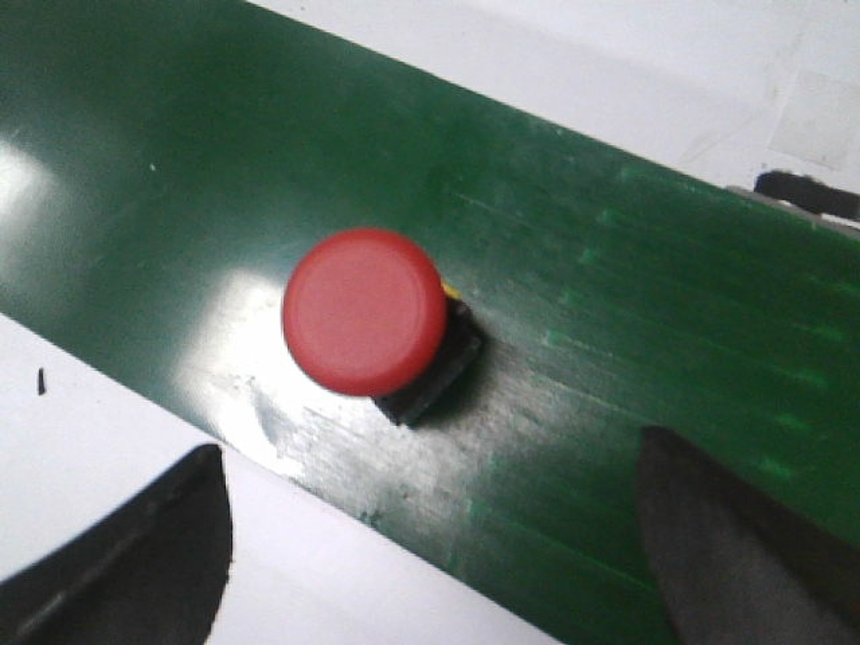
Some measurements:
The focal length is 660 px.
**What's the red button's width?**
around 1.5 inches

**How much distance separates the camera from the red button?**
around 5.9 inches

